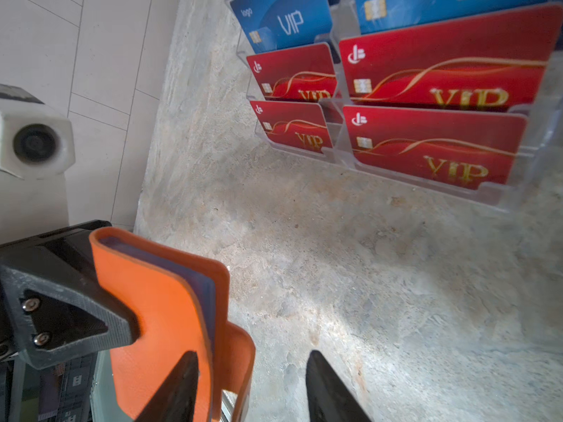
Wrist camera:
From where the picture was taken, pixel (460, 141) is about 5 inches away.
Looking at pixel (469, 234) and pixel (298, 93), what sits nearer the lens is pixel (469, 234).
Pixel (204, 167) is at a depth of 15 inches.
Comparing pixel (150, 306) and pixel (456, 242), the smaller distance from the camera belongs to pixel (150, 306).
From the lens, pixel (511, 411) is about 5 inches away.
